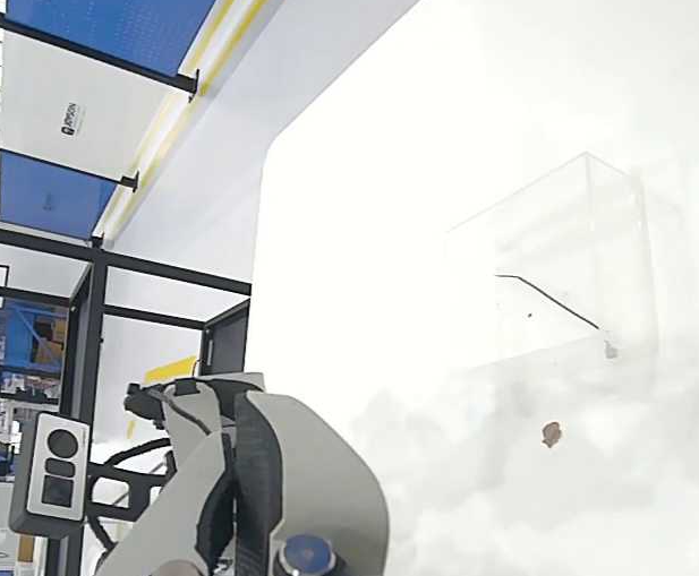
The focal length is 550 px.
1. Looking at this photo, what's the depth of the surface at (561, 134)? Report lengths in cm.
36.8
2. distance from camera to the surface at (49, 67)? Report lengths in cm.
281.6
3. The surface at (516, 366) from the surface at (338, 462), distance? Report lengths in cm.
27.4
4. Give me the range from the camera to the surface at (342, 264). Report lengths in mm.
546
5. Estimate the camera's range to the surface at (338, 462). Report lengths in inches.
3.9
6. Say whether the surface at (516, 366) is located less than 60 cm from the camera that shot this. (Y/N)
Y
